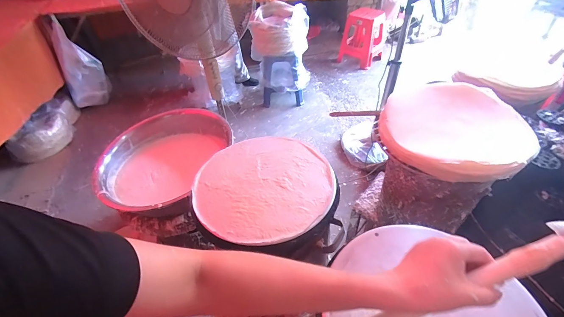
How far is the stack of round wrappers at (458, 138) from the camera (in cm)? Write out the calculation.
Edge pixels: (378, 134), (535, 134)
Physical size ≈ 45.7 cm
Apparent size = 535 - 378 = 157 px
Focal length ≈ 280 px
Depth = focal length · physical size / apparent size = 280 · 45.7 / 157 = 81.5 cm
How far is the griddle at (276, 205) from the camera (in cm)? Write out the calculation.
Edge pixels: (190, 197), (339, 197)
Physical size ≈ 40.2 cm
Apparent size = 339 - 190 = 149 px
Depth = focal length · physical size / apparent size = 280 · 40.2 / 149 = 75.5 cm
